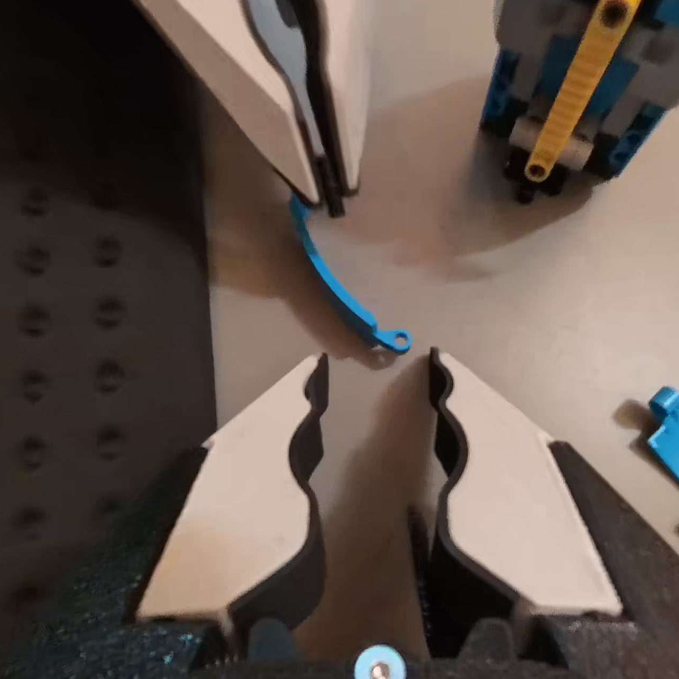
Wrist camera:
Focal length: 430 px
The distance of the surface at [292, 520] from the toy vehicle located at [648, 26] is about 14 cm.
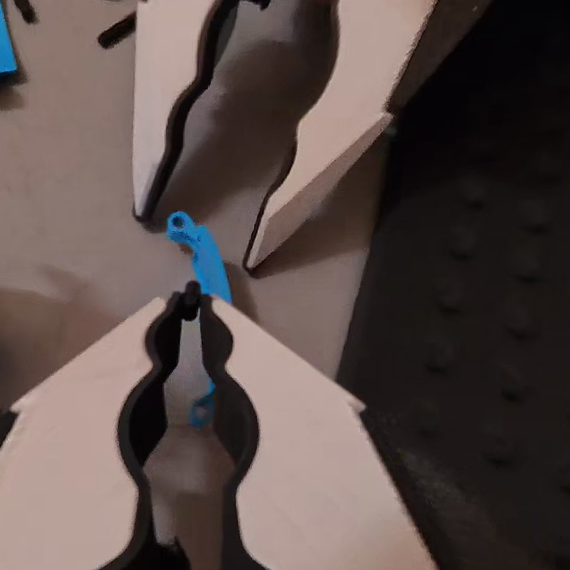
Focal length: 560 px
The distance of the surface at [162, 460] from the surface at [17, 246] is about 9 cm.
